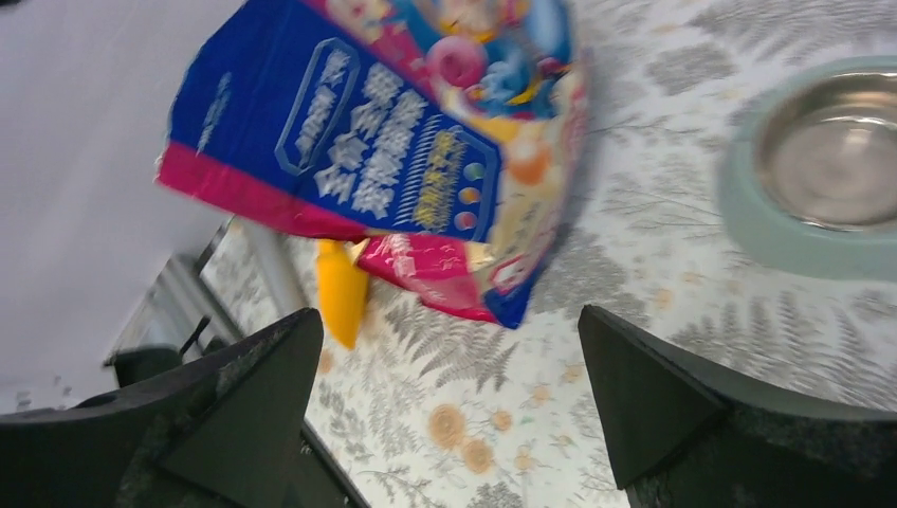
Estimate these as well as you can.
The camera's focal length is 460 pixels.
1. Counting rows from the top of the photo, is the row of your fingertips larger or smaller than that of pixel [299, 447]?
smaller
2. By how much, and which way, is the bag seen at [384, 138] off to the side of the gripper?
left by 40 millimetres
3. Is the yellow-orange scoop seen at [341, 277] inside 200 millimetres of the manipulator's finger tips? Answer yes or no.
no
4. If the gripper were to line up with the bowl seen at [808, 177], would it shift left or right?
right
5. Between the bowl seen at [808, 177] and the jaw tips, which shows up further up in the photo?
the bowl seen at [808, 177]
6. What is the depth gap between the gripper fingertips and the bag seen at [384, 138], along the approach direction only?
approx. 148 millimetres
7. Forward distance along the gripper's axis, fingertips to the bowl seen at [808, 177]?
approx. 178 millimetres
